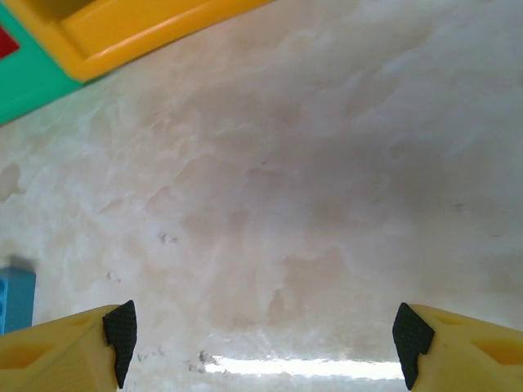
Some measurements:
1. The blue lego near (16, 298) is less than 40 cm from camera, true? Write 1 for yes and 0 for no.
1
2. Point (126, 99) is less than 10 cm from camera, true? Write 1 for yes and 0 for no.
0
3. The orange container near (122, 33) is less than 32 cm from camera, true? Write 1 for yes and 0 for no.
1
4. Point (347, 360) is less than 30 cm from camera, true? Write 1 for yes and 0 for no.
1
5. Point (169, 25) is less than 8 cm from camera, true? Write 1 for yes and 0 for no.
0
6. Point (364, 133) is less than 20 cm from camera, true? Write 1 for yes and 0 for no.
1
